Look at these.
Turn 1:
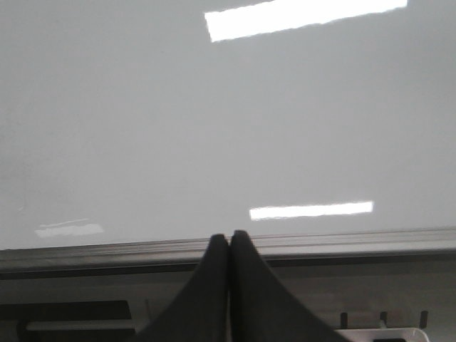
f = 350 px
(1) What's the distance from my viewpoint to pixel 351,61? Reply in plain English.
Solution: The camera is 12.7 inches from pixel 351,61.
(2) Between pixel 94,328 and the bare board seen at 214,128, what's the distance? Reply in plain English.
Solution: Around 10.8 inches.
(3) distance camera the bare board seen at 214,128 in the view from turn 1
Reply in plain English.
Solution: Depth: 13.1 inches.
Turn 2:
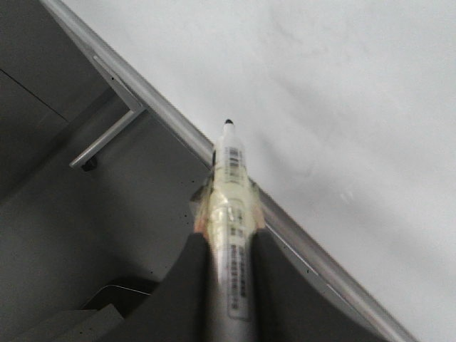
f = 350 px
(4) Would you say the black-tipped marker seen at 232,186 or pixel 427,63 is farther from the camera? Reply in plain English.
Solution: Pixel 427,63.
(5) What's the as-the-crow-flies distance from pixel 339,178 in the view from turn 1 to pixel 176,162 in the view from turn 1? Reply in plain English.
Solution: Just about 5.9 inches.
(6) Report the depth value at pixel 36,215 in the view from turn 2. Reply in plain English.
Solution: That's 49.1 inches.
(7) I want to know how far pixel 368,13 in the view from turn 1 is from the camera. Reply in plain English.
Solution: It's 12.9 inches away.
